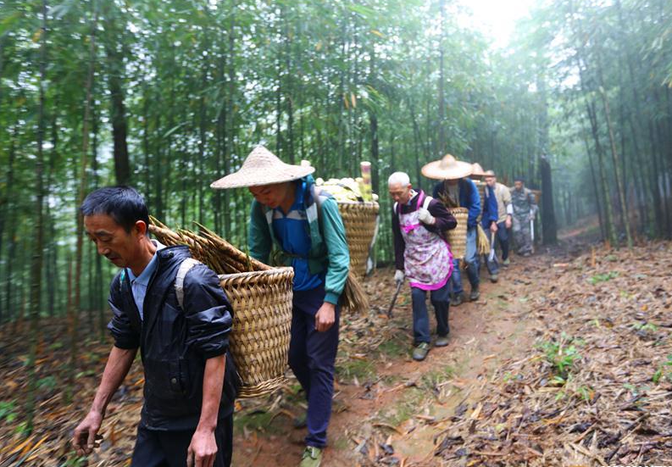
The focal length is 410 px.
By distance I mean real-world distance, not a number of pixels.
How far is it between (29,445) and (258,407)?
58.9 inches

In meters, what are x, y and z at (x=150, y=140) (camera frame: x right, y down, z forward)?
(-2.16, -1.09, 4.90)

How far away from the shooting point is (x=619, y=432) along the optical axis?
6.61 ft

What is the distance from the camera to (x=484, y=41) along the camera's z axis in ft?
23.5

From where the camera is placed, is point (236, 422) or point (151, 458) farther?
point (236, 422)

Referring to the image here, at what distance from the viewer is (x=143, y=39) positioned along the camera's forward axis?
3.68 metres

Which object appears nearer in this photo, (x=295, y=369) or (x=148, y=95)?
(x=295, y=369)

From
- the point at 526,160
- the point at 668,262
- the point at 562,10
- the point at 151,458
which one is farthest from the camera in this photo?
the point at 526,160

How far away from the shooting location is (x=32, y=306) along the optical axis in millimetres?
2939

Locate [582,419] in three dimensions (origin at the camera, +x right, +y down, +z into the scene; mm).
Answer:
(1342, 1009, 2193)

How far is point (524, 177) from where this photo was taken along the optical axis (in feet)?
35.5

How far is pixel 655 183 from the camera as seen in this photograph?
24.0ft

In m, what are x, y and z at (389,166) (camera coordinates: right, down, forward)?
(0.95, -1.18, 7.25)

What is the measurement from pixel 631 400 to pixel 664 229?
6.89 meters

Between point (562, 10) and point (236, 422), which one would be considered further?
point (562, 10)

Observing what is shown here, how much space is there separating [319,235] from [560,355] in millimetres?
2080

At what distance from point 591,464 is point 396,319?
2729mm

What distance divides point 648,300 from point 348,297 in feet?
10.0

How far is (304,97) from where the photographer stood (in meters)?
4.51

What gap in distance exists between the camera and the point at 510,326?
4.13m

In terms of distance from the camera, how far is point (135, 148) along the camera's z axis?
5.15 meters

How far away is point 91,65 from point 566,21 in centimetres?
712

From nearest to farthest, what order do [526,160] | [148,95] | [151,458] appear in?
1. [151,458]
2. [148,95]
3. [526,160]
